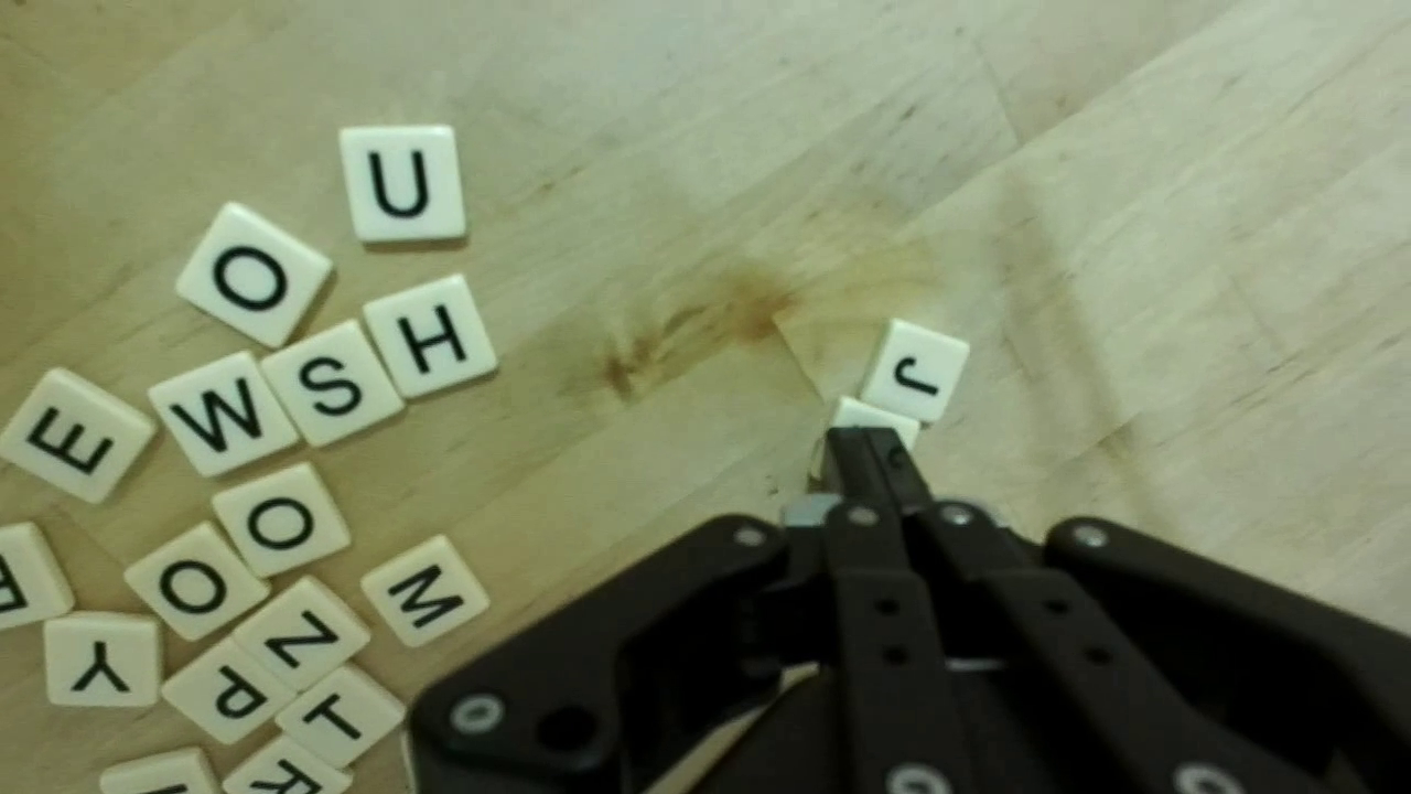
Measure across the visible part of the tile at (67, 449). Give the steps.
Physical span: about 2.0 cm
Endpoints: (49, 482), (102, 391)
Span in pixels = sqrt((102 - 49)^2 + (482 - 391)^2) = 105 px
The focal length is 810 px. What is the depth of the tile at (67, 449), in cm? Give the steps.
Distance from the camera = focal length * physical span / span in pixels = 810 * 2.0 / 105 = 15.4 cm
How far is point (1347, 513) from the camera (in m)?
0.209
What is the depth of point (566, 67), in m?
0.142
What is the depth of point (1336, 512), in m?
0.208
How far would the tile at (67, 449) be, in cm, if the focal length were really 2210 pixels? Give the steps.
Distance from the camera = focal length * physical span / span in pixels = 2210 * 2.0 / 105 = 42.1 cm
